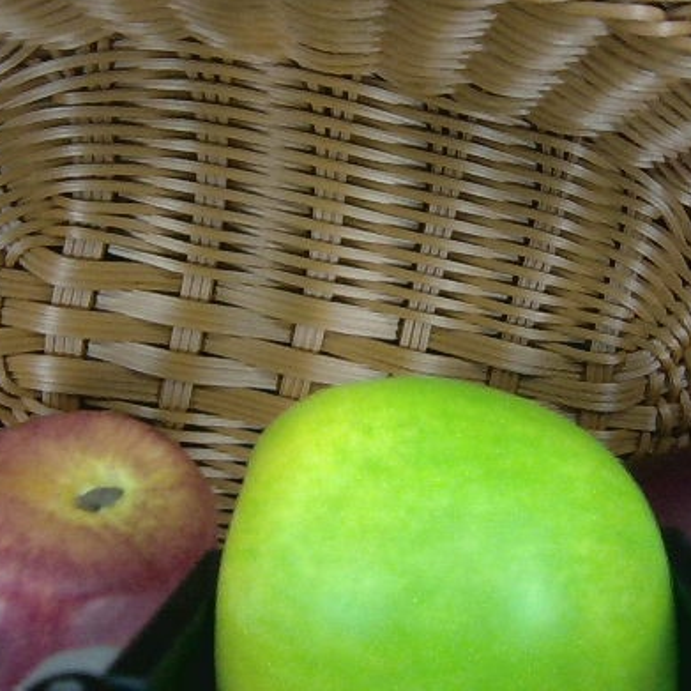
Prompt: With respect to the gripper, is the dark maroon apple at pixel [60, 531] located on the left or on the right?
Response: Hmm, left.

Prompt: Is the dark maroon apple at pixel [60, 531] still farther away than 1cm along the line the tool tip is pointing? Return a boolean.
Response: True

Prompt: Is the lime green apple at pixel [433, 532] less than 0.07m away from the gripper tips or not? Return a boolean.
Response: True

